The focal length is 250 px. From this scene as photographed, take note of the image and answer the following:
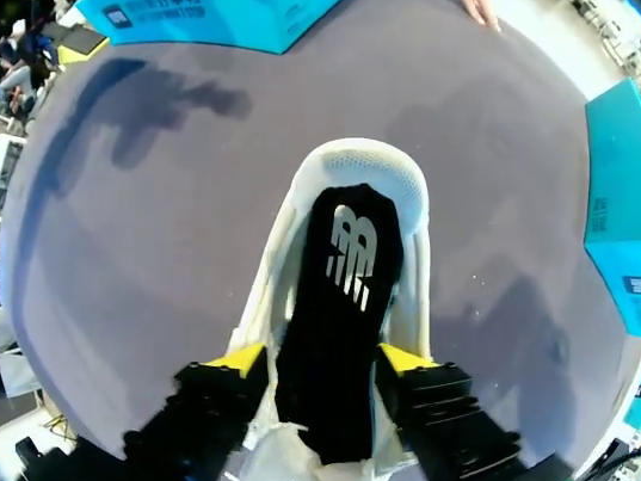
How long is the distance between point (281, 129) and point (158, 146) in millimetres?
124

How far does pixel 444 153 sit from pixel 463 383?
0.187 metres

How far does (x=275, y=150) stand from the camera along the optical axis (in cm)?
19.1

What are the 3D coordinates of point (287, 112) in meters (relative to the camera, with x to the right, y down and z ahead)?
(-0.028, -0.109, 0.193)

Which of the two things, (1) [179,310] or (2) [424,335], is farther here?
(1) [179,310]

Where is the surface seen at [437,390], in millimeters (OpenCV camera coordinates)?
(36, 46, 61)

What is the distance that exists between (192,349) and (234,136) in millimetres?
186

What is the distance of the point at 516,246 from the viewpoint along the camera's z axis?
0.601 ft

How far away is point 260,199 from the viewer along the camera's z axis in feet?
0.620

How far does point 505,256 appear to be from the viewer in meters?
0.183

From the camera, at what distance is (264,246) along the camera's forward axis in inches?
7.36

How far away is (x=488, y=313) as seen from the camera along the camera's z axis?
180 mm

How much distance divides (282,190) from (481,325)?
0.205m

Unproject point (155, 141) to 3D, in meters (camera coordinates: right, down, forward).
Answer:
(-0.161, -0.100, 0.195)

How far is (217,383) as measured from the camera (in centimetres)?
6.4

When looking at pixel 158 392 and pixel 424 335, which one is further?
pixel 158 392

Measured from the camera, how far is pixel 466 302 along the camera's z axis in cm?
18.1

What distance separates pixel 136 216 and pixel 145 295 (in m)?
0.074

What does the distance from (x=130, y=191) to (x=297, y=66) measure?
0.201 metres

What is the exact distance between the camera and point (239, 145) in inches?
7.57

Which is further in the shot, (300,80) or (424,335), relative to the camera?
(300,80)
